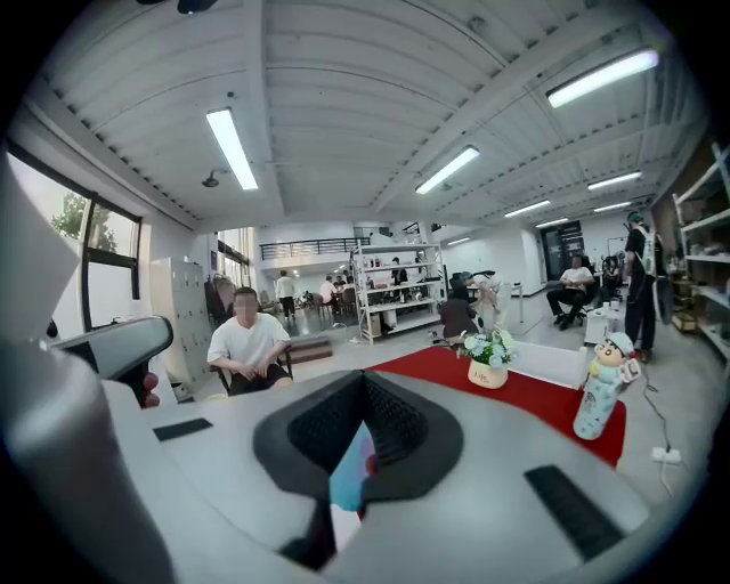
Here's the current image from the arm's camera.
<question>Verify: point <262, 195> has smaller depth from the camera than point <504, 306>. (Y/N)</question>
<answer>N.</answer>
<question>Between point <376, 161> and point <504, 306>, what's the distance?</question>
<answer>281 cm.</answer>
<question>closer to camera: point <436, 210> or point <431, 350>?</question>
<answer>Point <431, 350>.</answer>
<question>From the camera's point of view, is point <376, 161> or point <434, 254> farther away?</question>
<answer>Point <434, 254>.</answer>
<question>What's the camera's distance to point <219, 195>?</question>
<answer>205 cm.</answer>
